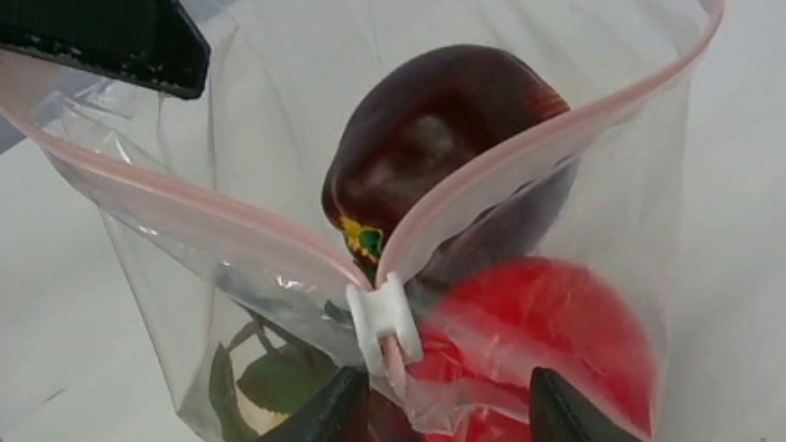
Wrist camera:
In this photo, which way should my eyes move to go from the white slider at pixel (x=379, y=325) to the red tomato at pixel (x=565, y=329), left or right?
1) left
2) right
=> 2)
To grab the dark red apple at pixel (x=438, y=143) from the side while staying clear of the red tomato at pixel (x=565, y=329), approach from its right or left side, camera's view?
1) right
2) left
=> 2)
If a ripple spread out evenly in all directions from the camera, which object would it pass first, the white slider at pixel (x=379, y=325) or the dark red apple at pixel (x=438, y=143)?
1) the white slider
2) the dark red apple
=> 1)
